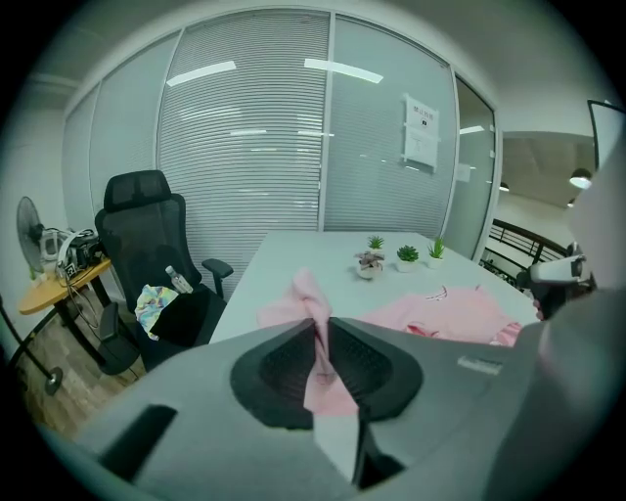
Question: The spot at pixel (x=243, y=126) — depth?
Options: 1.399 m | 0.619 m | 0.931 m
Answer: 0.619 m

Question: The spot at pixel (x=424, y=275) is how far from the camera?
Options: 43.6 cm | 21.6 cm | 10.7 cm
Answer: 43.6 cm

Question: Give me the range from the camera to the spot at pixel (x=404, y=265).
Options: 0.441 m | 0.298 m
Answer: 0.441 m

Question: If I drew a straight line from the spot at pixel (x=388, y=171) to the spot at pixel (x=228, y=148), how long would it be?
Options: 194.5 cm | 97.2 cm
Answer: 97.2 cm

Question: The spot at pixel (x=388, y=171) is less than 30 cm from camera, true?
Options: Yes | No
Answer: No

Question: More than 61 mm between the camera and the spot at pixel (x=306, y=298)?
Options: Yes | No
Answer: Yes

